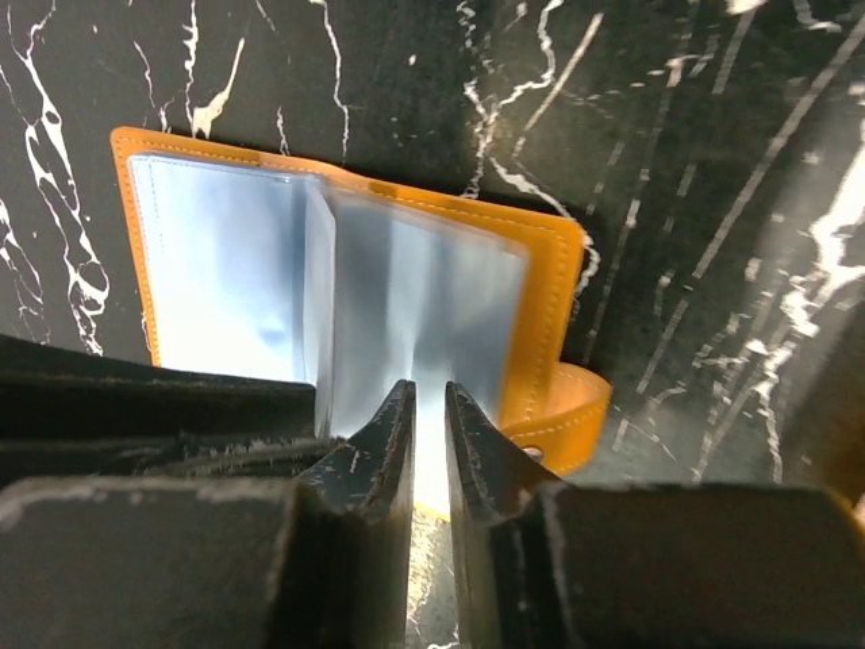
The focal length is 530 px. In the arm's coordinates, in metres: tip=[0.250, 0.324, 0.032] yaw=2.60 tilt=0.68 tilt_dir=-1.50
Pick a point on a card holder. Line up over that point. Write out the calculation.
Card holder: pixel (316, 273)
Spot straight below the gripper: (435, 395)
Gap right in the picture: about -0.037 m
Gap up in the picture: about 0.033 m
Picture right, in the arm's axes = (cos(yaw), sin(yaw)) = (cos(2.60), sin(2.60)) = (-0.857, 0.516)
Picture up, in the arm's axes = (-sin(yaw), cos(yaw)) = (-0.516, -0.857)
Move = gap right * picture right + gap up * picture up = -0.037 * (-0.857, 0.516) + 0.033 * (-0.516, -0.857) = (0.015, -0.047) m
Goal = tip + move = (0.250, 0.324) + (0.015, -0.047) = (0.265, 0.277) m
Distance to move = sqrt(0.015^2 + (-0.047)^2) = 0.049 m
Lined up before moving (within 0.02 m)? 0.049 >= 0.02, so no
